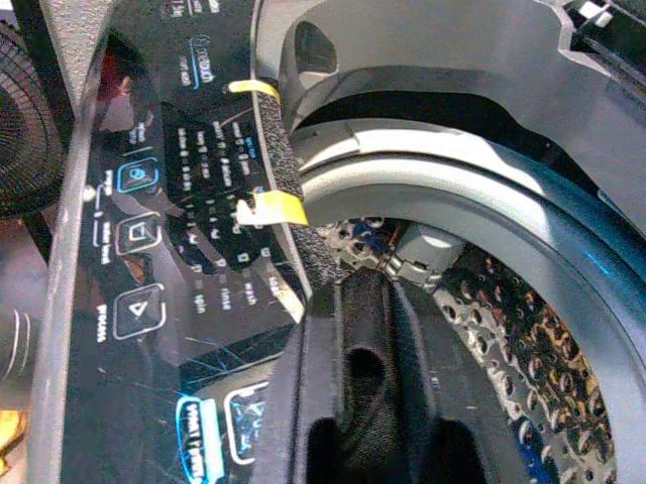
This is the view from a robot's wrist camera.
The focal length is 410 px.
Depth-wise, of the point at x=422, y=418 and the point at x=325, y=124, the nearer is the point at x=422, y=418.
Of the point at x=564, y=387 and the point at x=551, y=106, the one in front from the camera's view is the point at x=551, y=106.
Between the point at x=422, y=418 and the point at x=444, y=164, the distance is 14 in.
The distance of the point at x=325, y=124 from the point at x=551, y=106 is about 7 in.
